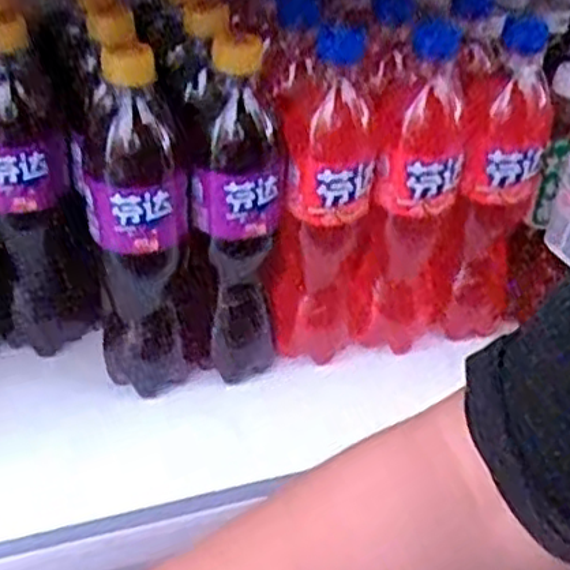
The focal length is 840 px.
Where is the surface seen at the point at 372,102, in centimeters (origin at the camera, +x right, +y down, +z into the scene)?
(5.5, -11.3, 53.5)

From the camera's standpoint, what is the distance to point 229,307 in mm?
571

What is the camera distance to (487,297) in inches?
25.83

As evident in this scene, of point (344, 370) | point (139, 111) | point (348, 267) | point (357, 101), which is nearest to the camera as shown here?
point (139, 111)

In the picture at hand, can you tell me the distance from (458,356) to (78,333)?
0.981 feet

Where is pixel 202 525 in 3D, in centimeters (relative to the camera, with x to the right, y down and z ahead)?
(-5.1, 14.9, 51.5)

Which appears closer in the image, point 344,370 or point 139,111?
point 139,111

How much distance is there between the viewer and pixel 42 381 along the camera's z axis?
0.628 m

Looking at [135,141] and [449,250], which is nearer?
[135,141]

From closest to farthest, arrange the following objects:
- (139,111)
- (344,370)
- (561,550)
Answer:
(561,550), (139,111), (344,370)

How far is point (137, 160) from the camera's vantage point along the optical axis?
52.2cm

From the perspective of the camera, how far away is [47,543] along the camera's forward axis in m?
0.482

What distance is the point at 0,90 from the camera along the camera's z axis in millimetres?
509

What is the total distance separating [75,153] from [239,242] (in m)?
0.113

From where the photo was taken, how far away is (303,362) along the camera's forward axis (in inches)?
24.70

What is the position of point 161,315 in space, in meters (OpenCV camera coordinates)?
(-0.081, 0.020, 0.555)

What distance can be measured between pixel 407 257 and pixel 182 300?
165 mm

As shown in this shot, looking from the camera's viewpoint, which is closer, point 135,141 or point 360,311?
point 135,141

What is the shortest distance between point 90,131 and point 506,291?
1.132ft

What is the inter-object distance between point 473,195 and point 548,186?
0.229ft

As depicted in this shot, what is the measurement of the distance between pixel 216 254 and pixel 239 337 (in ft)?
0.272

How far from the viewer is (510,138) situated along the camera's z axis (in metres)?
0.558

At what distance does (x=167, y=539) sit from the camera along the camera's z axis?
510mm
